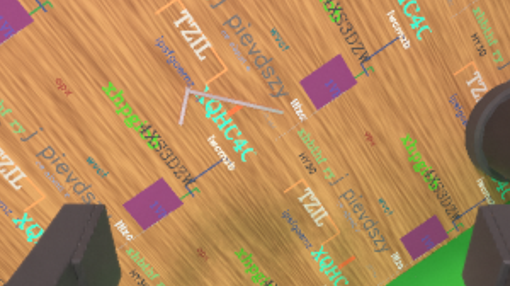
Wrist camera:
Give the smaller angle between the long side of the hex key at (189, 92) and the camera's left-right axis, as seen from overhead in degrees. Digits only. 14
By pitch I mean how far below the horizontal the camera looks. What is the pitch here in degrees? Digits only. 74
